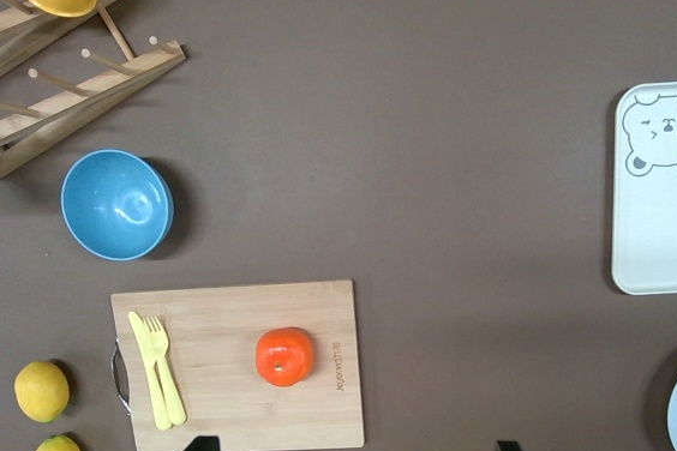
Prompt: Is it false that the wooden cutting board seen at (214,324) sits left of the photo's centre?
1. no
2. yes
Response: 1

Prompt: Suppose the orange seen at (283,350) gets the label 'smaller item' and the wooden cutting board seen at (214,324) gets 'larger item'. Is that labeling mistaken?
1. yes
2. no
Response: 2

